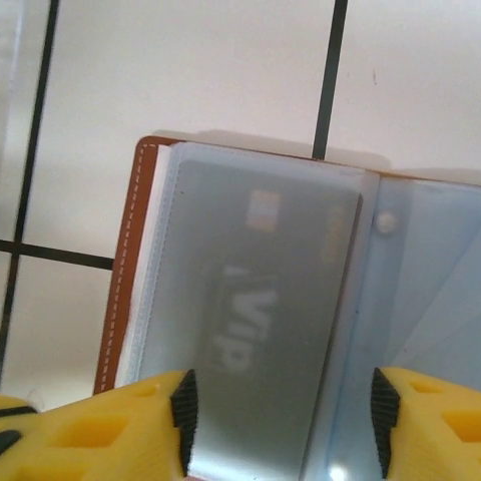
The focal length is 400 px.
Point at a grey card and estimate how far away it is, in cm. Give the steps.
Pixel: (257, 291)
Edge pixels: (146, 295), (331, 334)
Size in the image = √((331 - 146)² + (334 - 295)²) = 189 px
Physical size ≈ 5.6 cm
Distance = focal length · physical size / size in the image = 400 · 5.6 / 189 = 11.9 cm
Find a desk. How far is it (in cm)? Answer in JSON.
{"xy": [456, 81], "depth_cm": 11.6}
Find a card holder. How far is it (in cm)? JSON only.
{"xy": [120, 291], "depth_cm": 12.8}
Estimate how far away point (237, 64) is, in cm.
12.6
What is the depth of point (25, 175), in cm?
13.7
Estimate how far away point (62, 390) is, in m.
0.133
